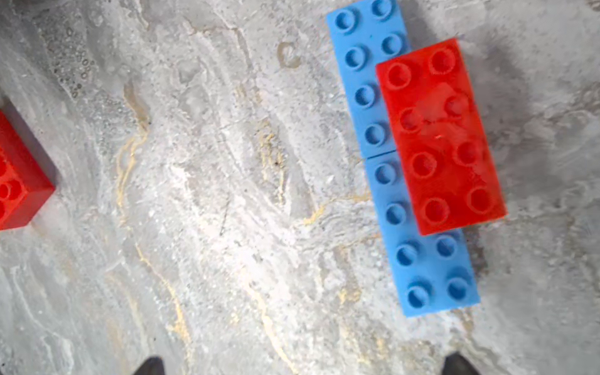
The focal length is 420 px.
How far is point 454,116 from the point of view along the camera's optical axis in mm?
151

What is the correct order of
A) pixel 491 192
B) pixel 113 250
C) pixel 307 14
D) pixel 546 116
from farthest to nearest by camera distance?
pixel 113 250
pixel 307 14
pixel 546 116
pixel 491 192

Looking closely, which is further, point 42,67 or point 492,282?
point 42,67

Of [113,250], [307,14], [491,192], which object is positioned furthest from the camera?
[113,250]

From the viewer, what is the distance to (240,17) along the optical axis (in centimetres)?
21.1

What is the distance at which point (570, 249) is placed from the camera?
0.597 feet

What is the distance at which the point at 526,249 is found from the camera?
186 mm

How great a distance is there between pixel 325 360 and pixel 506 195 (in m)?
0.111

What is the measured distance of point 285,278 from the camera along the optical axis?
213 mm

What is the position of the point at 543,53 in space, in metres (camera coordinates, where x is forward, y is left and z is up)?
(0.179, -0.107, 0.055)

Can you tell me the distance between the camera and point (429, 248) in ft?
0.578

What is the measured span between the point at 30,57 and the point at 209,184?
138 mm

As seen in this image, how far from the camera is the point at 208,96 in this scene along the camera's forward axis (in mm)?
217

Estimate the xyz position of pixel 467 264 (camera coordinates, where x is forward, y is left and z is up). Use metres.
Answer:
(0.174, -0.068, -0.028)

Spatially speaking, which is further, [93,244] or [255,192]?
[93,244]

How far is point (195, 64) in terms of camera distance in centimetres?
21.8

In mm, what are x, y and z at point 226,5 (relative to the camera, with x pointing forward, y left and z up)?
(212, 38, 89)

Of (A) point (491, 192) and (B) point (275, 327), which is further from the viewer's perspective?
(B) point (275, 327)

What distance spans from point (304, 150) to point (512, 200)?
9.7 cm

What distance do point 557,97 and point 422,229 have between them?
85 mm

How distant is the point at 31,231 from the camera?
255 millimetres

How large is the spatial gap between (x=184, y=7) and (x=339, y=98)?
9.5cm

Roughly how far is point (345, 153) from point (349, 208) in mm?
24
